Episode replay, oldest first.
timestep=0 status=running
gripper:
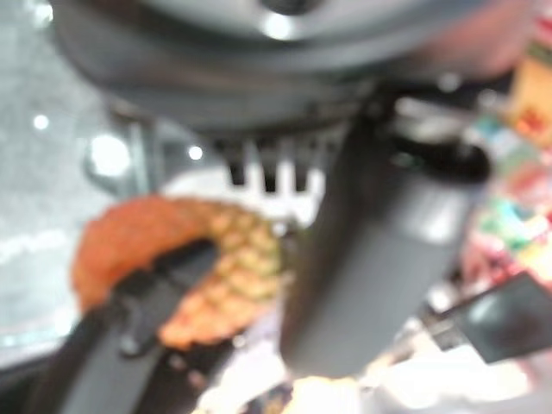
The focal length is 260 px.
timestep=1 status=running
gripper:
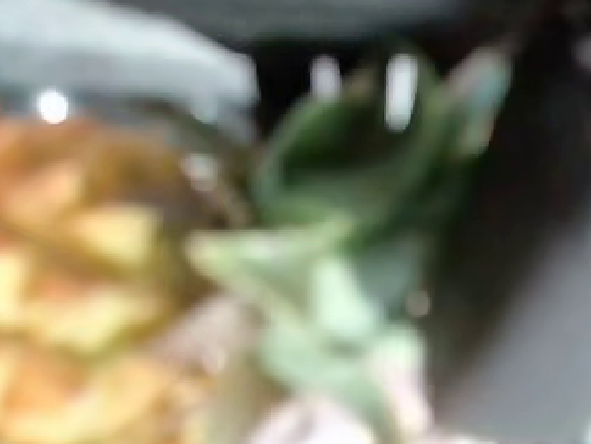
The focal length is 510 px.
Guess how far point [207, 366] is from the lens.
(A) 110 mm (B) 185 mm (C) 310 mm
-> (A)
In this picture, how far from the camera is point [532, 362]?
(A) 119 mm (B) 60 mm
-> (B)
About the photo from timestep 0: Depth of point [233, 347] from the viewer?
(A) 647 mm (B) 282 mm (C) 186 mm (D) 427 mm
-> (C)
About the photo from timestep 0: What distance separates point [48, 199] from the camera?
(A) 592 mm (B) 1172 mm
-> (A)
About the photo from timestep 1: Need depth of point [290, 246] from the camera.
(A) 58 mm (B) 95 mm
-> (B)
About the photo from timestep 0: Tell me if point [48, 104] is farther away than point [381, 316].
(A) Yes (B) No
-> (A)
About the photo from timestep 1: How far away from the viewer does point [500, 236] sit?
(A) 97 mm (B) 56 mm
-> (B)
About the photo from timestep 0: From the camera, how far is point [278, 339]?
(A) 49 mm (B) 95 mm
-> (B)
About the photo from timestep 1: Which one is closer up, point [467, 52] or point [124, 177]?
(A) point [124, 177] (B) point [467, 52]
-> (B)
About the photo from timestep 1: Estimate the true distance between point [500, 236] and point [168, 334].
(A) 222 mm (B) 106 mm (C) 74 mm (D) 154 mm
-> (C)
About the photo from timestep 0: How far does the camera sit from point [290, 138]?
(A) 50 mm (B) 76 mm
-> (B)
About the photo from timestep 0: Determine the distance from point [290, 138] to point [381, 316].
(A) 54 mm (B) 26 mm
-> (A)
